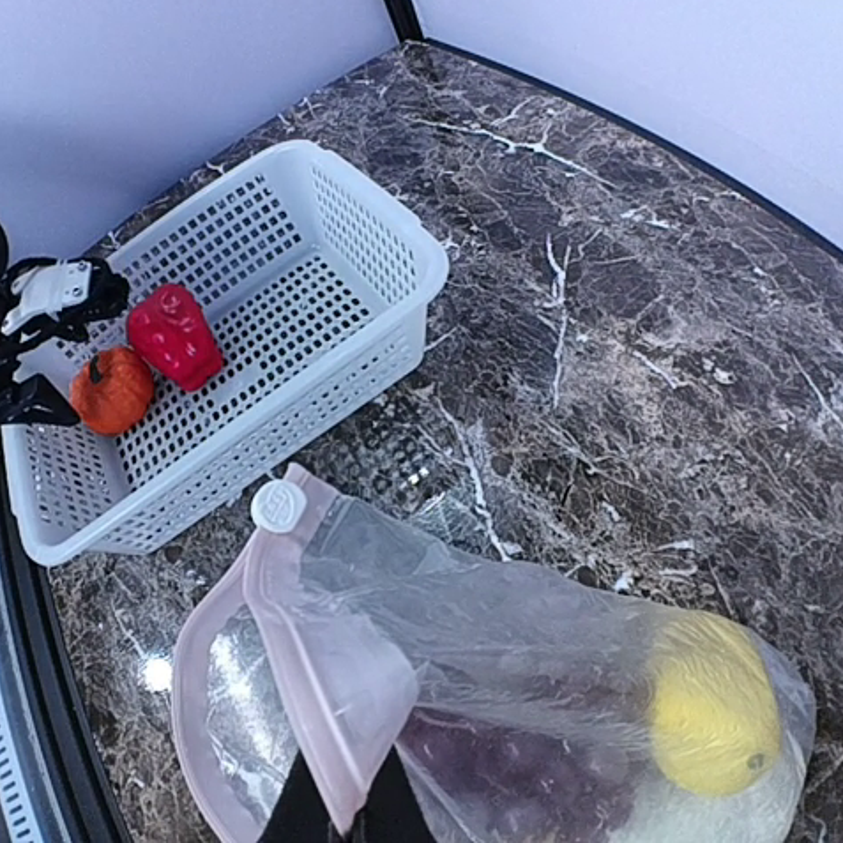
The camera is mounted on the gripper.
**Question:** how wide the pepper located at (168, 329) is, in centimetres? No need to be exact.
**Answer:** About 6 cm.

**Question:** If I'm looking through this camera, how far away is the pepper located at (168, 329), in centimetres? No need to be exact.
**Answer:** 49 cm or so.

